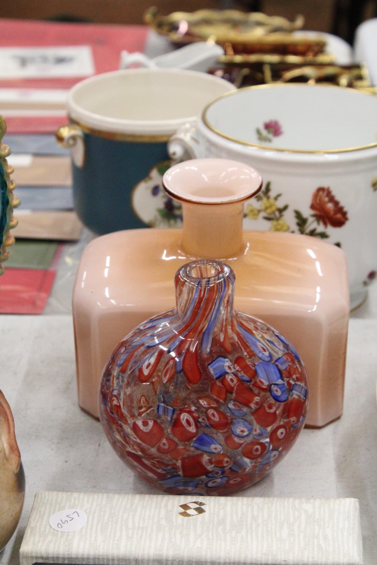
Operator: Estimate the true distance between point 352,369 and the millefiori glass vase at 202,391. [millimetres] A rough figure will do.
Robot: 199
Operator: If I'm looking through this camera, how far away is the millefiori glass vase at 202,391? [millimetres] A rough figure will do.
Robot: 627
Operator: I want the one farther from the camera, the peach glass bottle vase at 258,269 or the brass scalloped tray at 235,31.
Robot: brass scalloped tray
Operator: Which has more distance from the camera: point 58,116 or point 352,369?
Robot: point 58,116
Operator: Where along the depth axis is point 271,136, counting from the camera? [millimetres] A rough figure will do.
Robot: 903
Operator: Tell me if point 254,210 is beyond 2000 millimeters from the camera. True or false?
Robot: false
